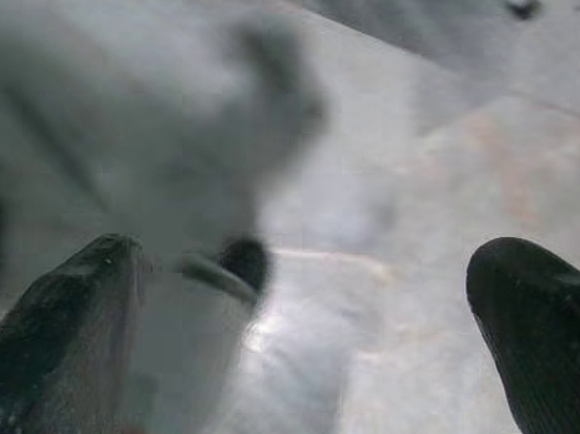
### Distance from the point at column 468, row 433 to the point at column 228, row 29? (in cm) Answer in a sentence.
The point at column 228, row 29 and the point at column 468, row 433 are 60.7 cm apart.

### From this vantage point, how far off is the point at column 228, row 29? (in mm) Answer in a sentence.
The distance between the lens and the point at column 228, row 29 is 654 mm.

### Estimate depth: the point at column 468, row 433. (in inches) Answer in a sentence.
The camera sees the point at column 468, row 433 at a depth of 26.3 in.

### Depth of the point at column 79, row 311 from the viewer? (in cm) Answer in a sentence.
The camera sees the point at column 79, row 311 at a depth of 6.6 cm.

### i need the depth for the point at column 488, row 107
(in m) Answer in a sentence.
From the lens, the point at column 488, row 107 is about 0.680 m away.

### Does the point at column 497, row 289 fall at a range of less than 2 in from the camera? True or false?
False.

